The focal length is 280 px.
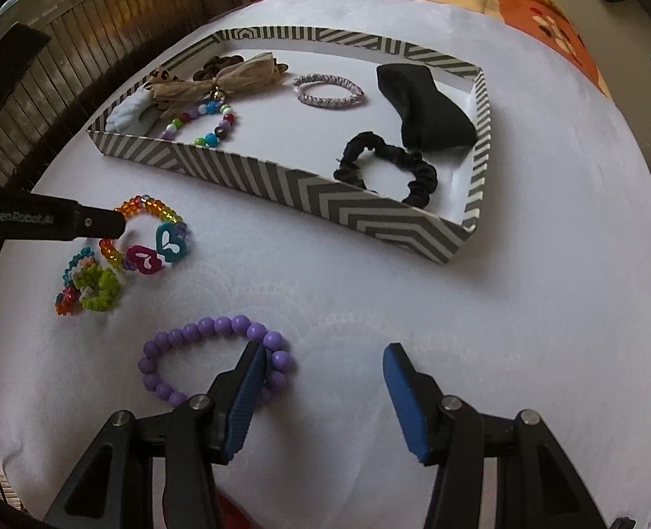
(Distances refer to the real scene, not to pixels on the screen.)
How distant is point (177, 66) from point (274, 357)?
0.338 m

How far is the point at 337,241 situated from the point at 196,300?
83 mm

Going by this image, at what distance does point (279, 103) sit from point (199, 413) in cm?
23.1

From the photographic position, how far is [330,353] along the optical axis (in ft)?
0.413

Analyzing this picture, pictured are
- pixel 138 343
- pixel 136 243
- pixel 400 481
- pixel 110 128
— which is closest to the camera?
pixel 400 481

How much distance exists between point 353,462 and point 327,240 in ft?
0.375

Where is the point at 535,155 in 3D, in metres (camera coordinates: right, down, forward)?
(0.196, -0.105, 0.192)

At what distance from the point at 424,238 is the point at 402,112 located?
0.121 m

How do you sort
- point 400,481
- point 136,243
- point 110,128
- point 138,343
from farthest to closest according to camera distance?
point 110,128 → point 136,243 → point 138,343 → point 400,481

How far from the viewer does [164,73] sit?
0.178 meters

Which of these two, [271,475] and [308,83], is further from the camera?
[308,83]

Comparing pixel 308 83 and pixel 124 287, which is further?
pixel 308 83

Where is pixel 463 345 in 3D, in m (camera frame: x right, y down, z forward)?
(0.071, 0.040, 0.126)

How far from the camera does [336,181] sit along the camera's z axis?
0.122 m

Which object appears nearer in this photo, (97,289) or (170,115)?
(97,289)

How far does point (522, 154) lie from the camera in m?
0.191

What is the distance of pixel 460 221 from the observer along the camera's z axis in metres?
0.137

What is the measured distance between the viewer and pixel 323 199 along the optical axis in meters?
0.137

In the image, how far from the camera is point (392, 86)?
0.194 meters

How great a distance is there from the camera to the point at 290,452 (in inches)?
4.17

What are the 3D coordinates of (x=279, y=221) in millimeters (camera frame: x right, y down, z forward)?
(-26, -25, 157)

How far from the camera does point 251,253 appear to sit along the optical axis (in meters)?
0.149

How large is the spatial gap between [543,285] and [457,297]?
0.229 ft
